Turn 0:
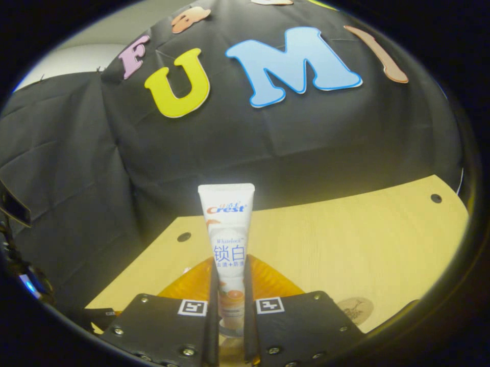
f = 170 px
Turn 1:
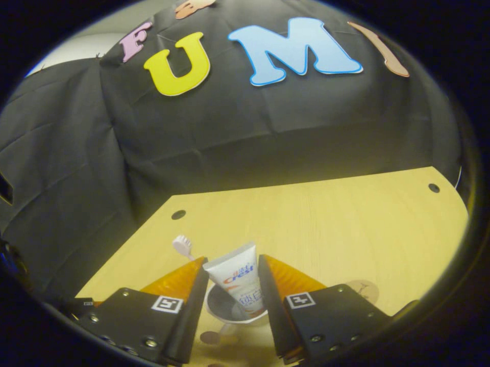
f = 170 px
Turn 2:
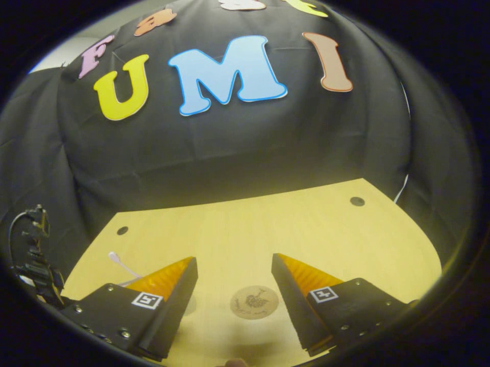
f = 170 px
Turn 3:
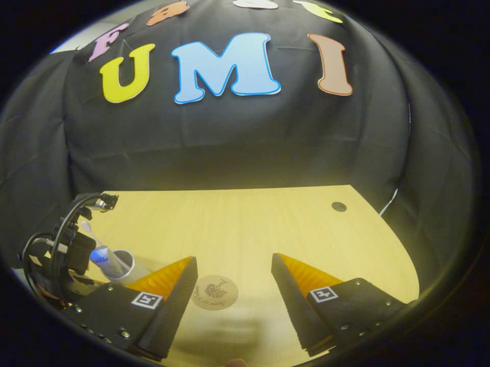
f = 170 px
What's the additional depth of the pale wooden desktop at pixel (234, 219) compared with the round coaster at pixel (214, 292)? My estimate is 19.2 cm.
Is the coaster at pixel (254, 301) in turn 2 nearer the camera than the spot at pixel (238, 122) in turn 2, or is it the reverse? Looks like the coaster at pixel (254, 301) in turn 2.
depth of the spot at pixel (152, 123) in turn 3 I'd estimate 48.3 cm.
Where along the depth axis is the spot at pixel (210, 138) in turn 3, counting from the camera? 50.4 cm or so.
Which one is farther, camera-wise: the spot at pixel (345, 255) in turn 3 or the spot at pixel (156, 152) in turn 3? The spot at pixel (156, 152) in turn 3 is deeper.
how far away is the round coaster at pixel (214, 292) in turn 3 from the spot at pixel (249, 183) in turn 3 About 42.6 cm apart.
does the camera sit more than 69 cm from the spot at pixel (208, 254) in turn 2 no
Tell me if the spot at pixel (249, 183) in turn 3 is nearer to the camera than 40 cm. no
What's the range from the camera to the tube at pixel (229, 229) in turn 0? About 11.0 cm.
